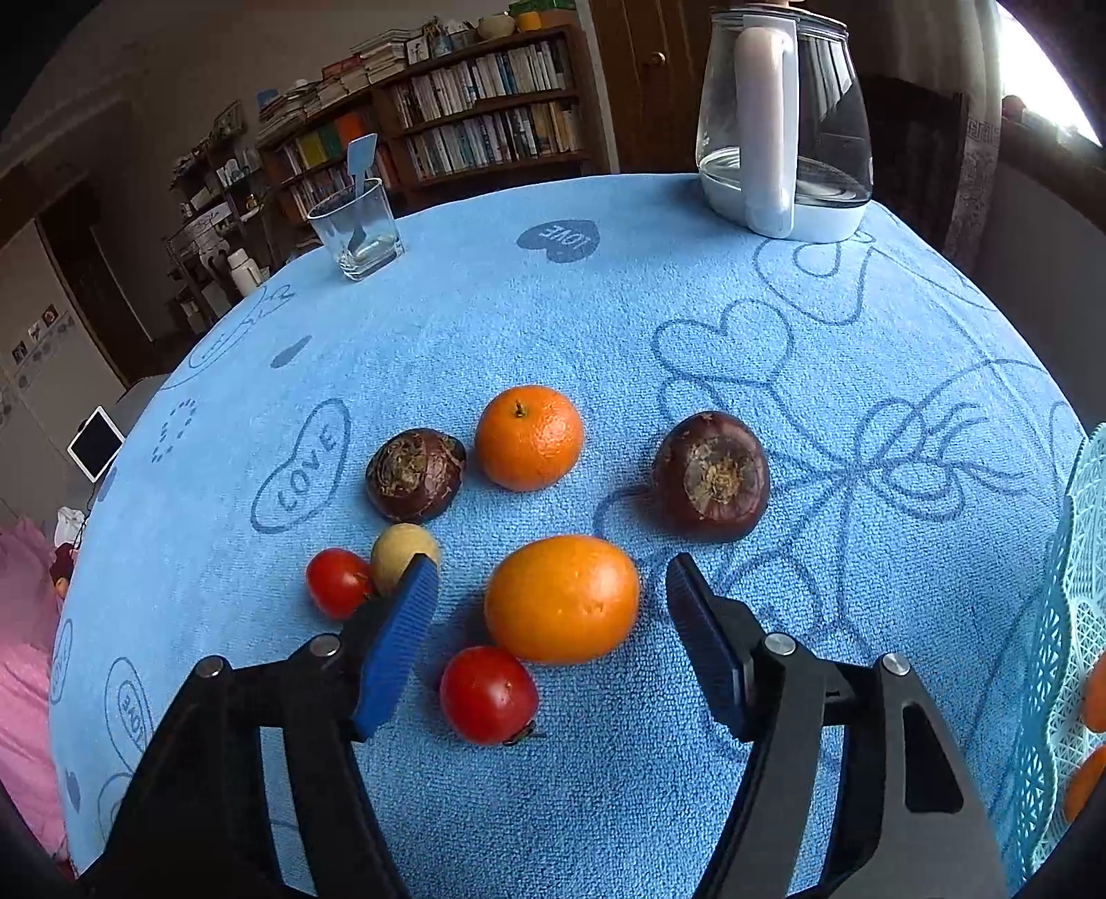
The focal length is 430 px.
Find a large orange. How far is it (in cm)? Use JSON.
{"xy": [562, 597], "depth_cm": 10.4}
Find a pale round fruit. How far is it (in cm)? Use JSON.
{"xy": [393, 550], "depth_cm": 13.2}
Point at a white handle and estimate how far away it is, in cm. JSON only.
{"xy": [769, 135], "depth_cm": 16.5}
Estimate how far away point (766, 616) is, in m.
0.113
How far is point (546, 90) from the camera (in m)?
1.118
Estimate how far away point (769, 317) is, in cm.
19.2
